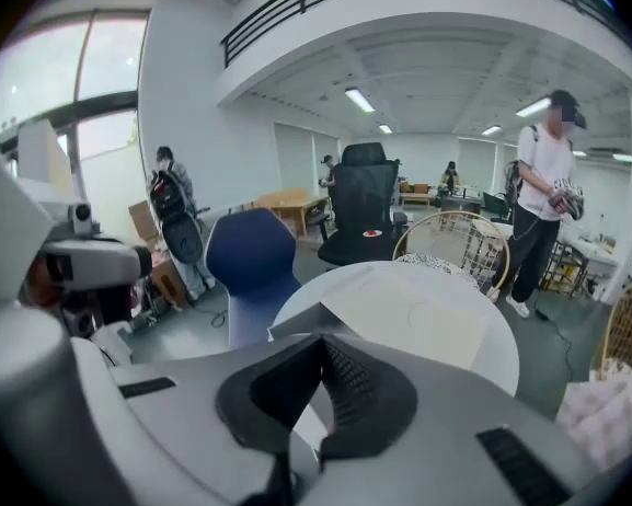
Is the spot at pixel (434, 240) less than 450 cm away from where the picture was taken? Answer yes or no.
yes
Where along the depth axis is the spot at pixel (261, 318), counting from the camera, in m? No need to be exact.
I'd estimate 0.69 m.
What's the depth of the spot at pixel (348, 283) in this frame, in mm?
It's 311 mm away.
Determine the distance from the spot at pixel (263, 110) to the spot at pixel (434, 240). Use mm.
Close to 4182 mm.
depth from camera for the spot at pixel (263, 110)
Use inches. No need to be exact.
The camera is 104 in from the spot at pixel (263, 110).
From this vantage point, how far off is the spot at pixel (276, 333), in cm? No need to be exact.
That's 25 cm.
